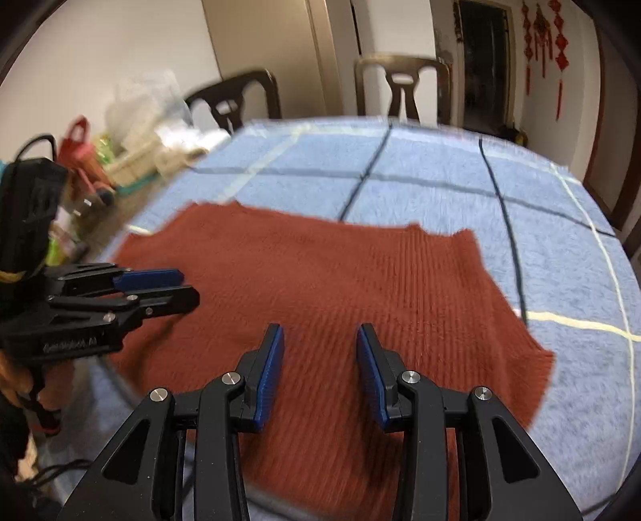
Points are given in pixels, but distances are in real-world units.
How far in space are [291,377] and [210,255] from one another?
131mm

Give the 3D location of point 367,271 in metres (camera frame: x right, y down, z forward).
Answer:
(0.033, 0.001, 0.165)

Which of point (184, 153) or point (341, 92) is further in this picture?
point (341, 92)

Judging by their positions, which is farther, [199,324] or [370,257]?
[370,257]

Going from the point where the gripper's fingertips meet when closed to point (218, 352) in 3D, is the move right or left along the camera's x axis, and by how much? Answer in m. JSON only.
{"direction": "left", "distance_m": 0.060}

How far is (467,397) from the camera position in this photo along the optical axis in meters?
0.07

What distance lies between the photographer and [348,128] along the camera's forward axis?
0.39 m

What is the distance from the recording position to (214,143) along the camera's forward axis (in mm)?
455

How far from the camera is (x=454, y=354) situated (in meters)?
0.11

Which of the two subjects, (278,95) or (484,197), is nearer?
(484,197)

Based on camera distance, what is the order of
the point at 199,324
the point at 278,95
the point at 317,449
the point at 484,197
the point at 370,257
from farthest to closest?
the point at 278,95
the point at 484,197
the point at 370,257
the point at 199,324
the point at 317,449

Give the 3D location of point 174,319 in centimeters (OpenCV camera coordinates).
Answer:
(-10.1, 3.5, 14.9)

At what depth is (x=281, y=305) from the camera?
0.490 ft

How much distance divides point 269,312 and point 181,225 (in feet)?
0.56

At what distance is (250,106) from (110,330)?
3.102 ft

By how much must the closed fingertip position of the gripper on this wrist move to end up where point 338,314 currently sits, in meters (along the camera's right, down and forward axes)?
(0.010, -0.011, 0.011)

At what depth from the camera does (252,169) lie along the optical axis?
34.0 cm

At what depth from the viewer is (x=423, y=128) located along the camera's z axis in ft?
1.17

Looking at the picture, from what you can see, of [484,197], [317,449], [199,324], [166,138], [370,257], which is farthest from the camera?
[166,138]

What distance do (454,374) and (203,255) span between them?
8.05 inches

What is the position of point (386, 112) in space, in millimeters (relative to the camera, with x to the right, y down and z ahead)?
(314, -727, 943)

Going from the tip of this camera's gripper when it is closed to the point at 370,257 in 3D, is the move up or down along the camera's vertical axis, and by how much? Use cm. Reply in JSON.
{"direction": "up", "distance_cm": 4.5}

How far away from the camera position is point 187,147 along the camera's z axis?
1.532ft

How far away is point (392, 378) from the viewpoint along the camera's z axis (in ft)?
0.26

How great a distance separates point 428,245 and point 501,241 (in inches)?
3.26

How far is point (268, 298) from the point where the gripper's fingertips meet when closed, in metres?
0.05

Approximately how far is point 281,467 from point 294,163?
1.121 feet
